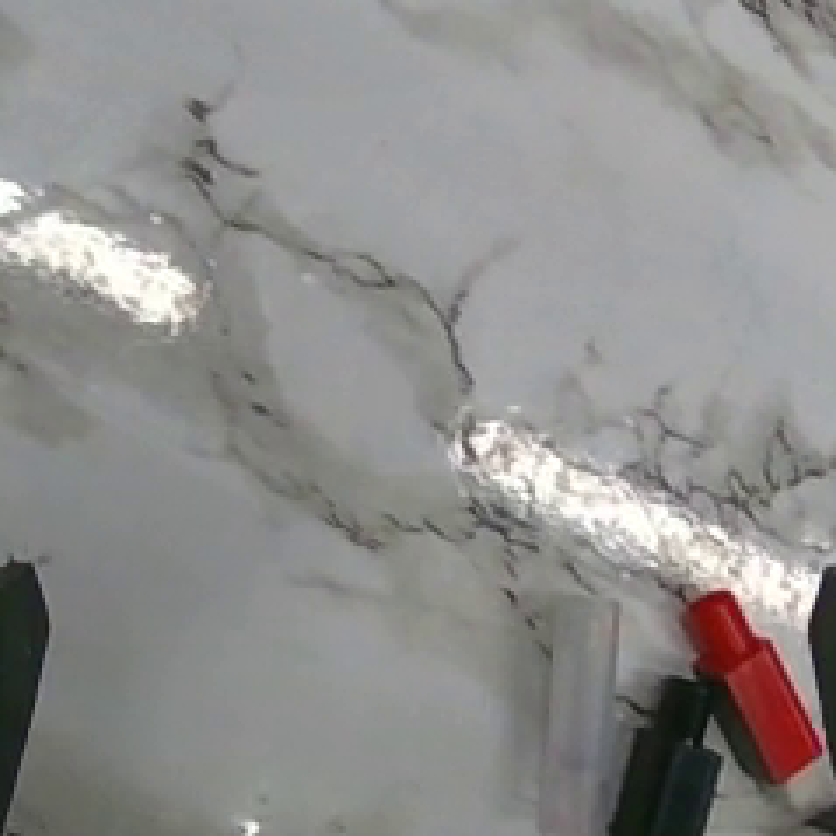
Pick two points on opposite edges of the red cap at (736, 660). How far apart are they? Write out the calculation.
Actual size ≈ 3.6 cm
Edges: (704, 596), (795, 778)
Size in pixels = √((795 - 704)² + (778 - 596)²) = 203 px
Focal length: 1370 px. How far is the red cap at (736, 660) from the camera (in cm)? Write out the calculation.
Distance from the camera = focal length · actual size / size in pixels = 1370 · 3.6 / 203 = 24.3 cm
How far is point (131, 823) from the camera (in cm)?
21.8
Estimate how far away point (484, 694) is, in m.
0.236
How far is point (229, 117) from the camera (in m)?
0.223
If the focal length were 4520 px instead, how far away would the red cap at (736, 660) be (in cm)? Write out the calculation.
Distance from the camera = focal length · actual size / size in pixels = 4520 · 3.6 / 203 = 80.2 cm
